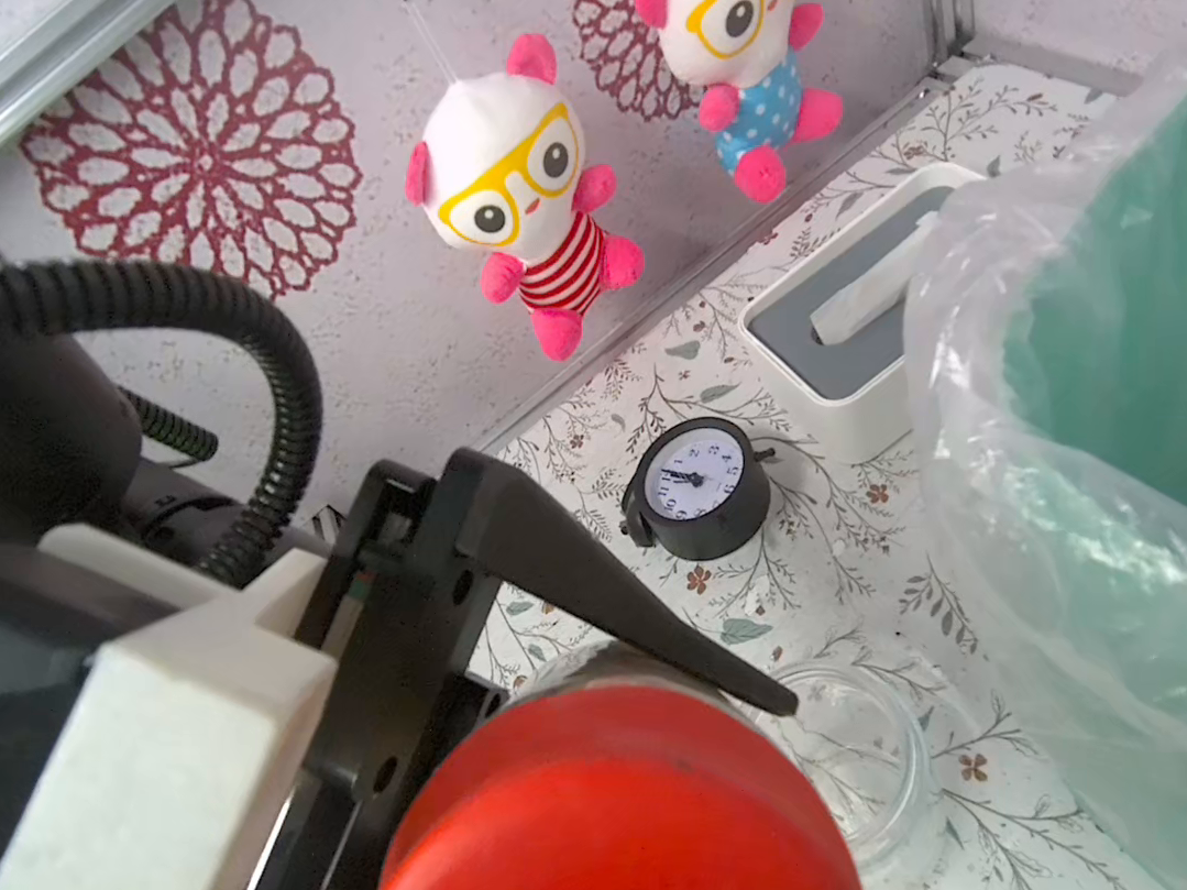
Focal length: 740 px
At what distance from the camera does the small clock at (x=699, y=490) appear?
49.8cm
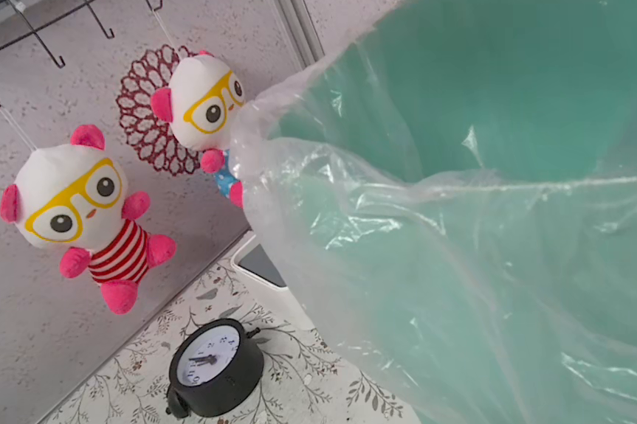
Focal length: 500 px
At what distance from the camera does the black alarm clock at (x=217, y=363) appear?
48.9cm
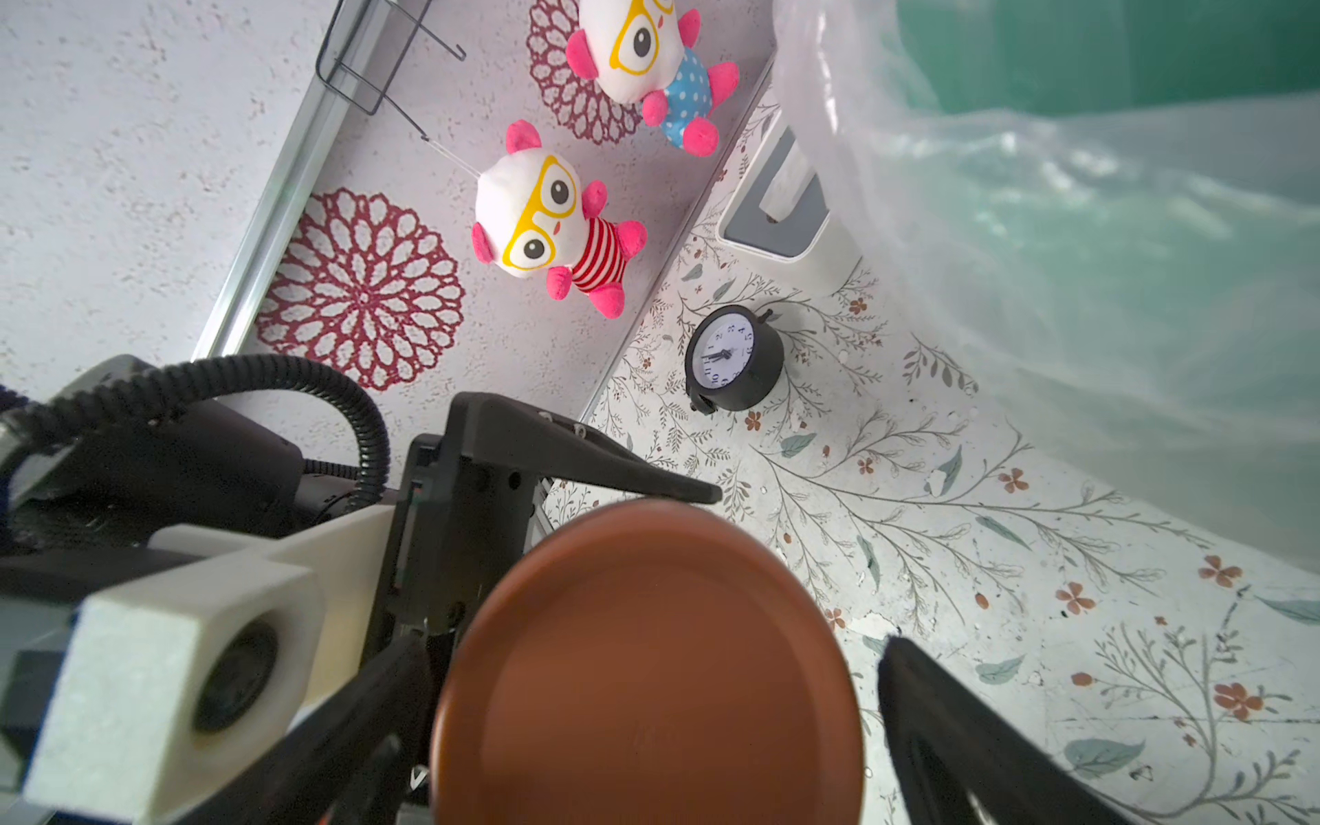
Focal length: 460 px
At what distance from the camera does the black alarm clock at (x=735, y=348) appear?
41.5cm
